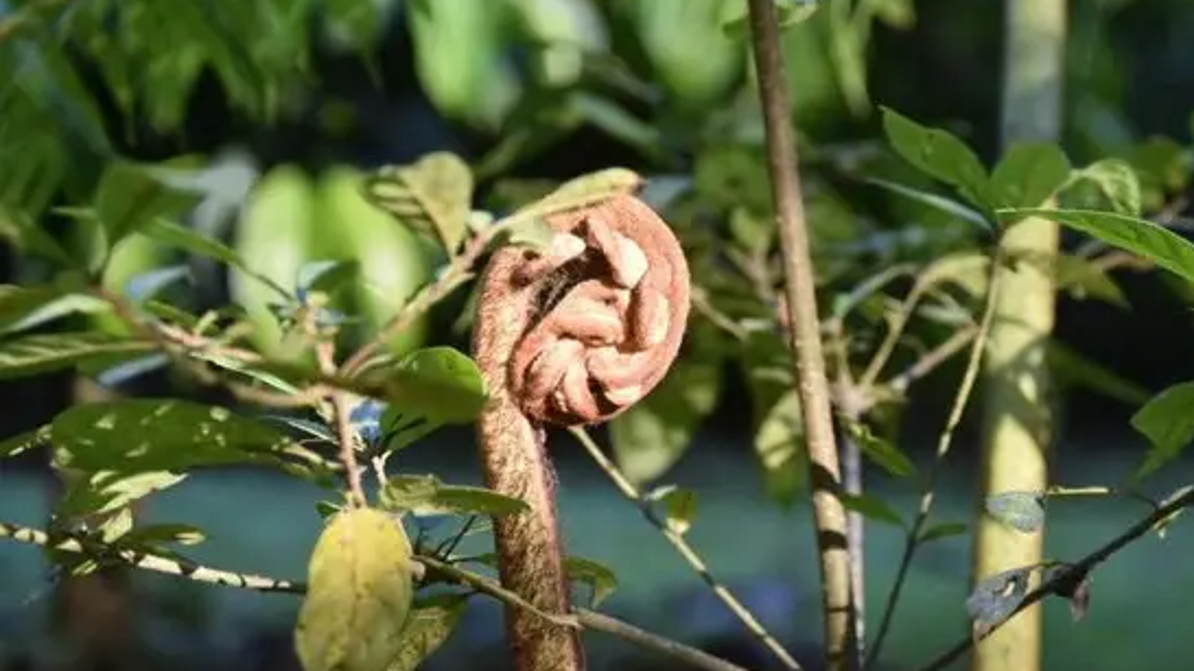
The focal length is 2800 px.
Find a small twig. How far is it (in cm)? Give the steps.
Position in the image: (939, 460)
Opposite edges: (869, 665), (1000, 245)
Apparent size = sqrt((1000 - 869)^2 + (665 - 245)^2) = 440 px
Real size ≈ 17.6 cm
Depth = focal length * real size / apparent size = 2800 * 17.6 / 440 = 112.0 cm
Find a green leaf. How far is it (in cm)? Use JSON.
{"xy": [1155, 250], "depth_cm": 94.2}
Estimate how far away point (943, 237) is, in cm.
140.1
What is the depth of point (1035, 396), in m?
1.19
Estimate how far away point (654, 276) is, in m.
0.98
